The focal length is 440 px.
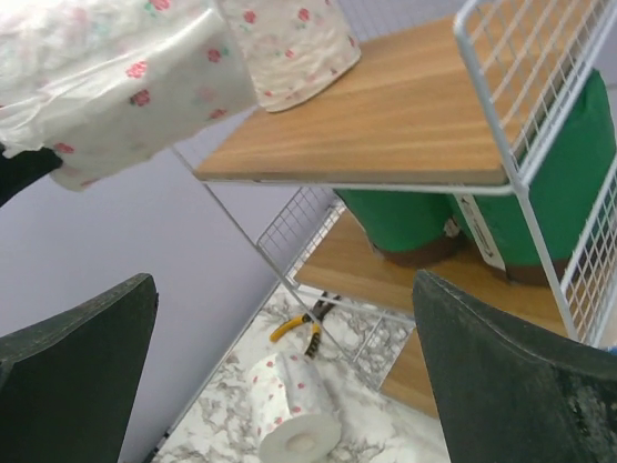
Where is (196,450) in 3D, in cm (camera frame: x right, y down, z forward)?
(-19.0, 37.2, 73.9)

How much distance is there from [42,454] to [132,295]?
50mm

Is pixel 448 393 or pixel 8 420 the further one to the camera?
pixel 448 393

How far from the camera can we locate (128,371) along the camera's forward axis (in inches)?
4.83

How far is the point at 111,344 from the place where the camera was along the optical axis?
0.112m

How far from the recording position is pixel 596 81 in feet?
0.845

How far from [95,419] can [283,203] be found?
91.0cm

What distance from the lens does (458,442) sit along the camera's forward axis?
4.24 inches

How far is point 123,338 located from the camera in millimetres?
119

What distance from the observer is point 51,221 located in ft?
2.279

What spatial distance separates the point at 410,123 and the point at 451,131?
0.112ft

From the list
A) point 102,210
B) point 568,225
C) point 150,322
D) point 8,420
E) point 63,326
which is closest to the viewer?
point 8,420

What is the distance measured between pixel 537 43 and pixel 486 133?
80mm

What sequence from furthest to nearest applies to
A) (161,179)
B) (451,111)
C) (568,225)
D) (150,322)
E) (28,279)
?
1. (161,179)
2. (28,279)
3. (568,225)
4. (451,111)
5. (150,322)

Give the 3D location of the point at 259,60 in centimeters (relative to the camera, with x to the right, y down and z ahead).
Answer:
(-4.1, -14.3, 36.1)

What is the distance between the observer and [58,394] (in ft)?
0.287

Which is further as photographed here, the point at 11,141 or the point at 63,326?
the point at 11,141

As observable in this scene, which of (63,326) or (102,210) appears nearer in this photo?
(63,326)

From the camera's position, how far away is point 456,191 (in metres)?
0.209

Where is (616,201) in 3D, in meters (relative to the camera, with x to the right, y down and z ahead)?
(0.207, -0.020, 0.293)

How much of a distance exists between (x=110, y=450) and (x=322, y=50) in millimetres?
327

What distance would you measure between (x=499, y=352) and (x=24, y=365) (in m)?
0.088

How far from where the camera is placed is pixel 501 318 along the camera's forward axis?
0.099 m
